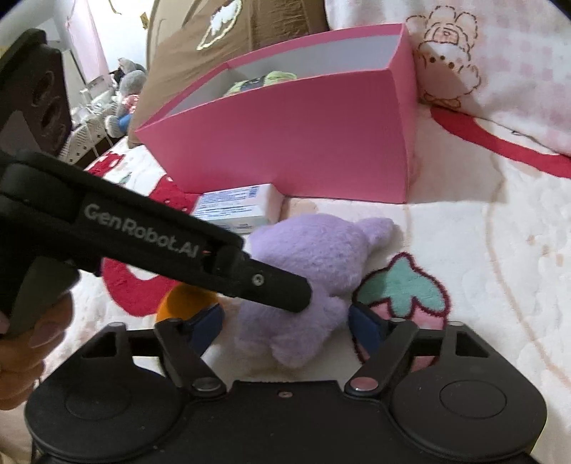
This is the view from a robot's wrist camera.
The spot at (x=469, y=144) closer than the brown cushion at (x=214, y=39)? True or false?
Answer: True.
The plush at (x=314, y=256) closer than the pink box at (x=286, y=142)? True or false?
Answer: True.
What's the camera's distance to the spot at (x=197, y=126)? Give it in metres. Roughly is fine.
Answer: Approx. 0.21 metres.
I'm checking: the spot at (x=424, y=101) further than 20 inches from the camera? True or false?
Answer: False.
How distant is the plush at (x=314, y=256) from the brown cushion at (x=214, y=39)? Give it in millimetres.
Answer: Approx. 495 millimetres.
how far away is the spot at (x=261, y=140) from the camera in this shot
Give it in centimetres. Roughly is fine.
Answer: Approx. 20 centimetres.
